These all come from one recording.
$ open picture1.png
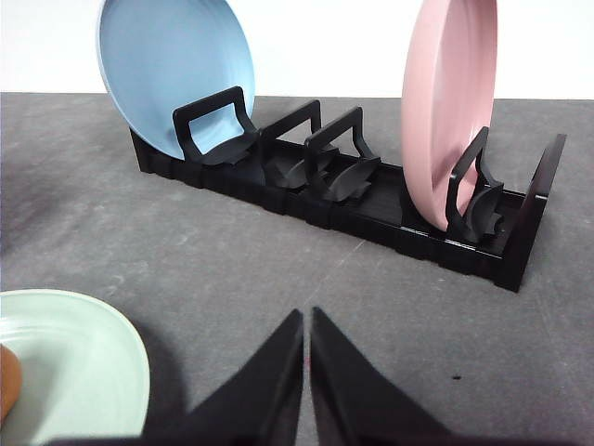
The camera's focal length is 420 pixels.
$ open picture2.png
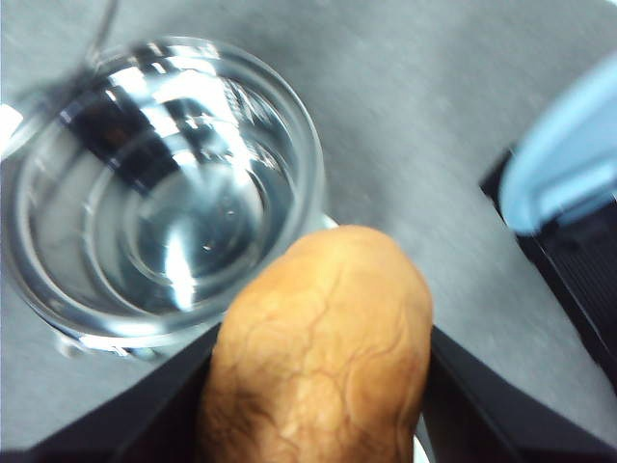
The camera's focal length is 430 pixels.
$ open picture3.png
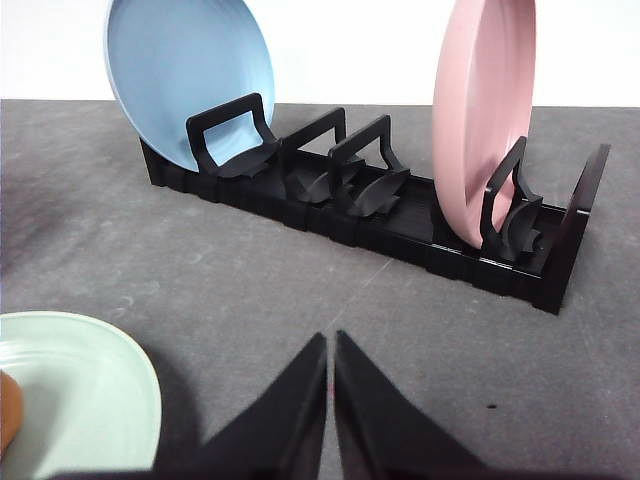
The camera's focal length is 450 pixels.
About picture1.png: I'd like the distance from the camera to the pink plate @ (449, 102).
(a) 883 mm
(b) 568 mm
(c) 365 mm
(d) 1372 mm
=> c
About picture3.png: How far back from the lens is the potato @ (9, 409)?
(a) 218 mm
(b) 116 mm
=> a
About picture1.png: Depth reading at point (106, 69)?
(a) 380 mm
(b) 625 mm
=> a
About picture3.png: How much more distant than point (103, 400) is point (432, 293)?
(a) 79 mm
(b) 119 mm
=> a
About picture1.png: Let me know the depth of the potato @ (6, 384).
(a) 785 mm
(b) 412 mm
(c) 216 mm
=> c
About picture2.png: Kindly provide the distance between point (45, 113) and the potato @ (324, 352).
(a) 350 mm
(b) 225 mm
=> a
